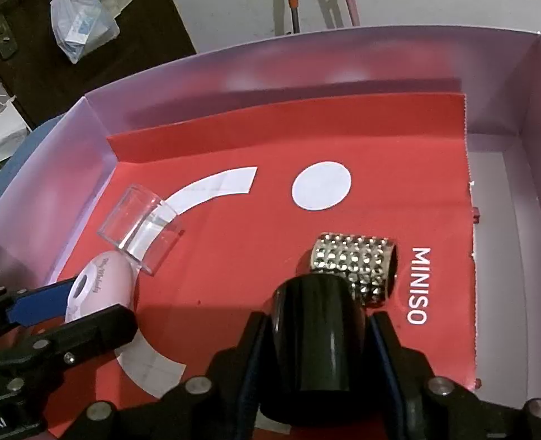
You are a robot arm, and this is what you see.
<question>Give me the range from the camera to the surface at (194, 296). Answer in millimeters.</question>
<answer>164 mm</answer>
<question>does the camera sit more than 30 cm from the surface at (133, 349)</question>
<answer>No</answer>
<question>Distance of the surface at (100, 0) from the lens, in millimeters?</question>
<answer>863 mm</answer>
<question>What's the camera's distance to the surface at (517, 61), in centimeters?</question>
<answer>12.2 cm</answer>
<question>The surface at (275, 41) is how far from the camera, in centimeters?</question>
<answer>16.7 cm</answer>
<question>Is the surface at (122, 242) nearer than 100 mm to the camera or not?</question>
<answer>No</answer>
